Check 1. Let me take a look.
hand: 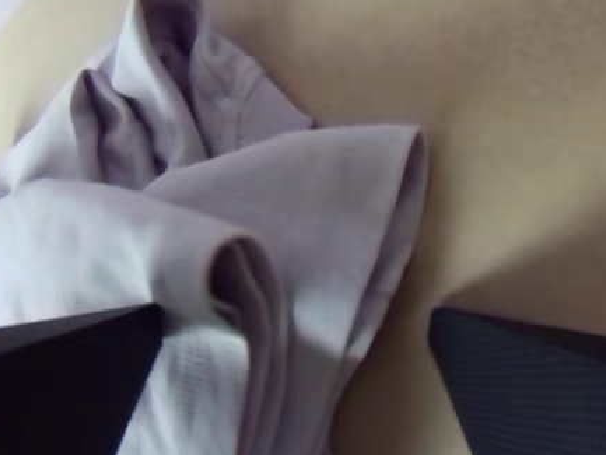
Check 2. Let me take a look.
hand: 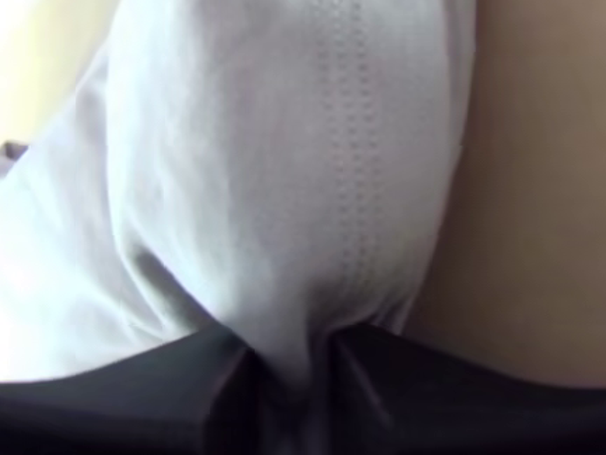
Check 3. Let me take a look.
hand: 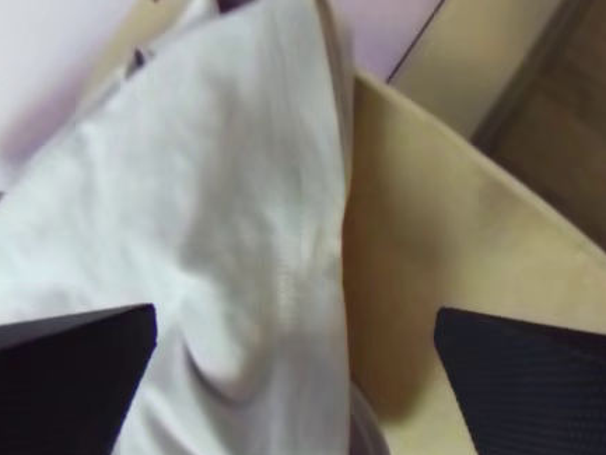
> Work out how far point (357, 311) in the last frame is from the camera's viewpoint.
15.0 centimeters
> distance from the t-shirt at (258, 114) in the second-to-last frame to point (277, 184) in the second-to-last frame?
1.2 centimeters
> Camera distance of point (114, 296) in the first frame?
11.8 centimeters
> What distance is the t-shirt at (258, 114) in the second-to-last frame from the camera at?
7.7 centimeters
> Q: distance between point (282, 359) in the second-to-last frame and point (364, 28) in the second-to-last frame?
5.8 centimeters
